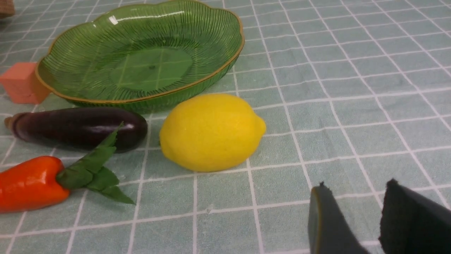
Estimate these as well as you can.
Does the lemon seen at (211, 132) fit in 110 mm of space side to side? Answer: yes
Can you tell how far the lemon seen at (211, 132) is from the camera (millimetres)? Answer: 249 mm
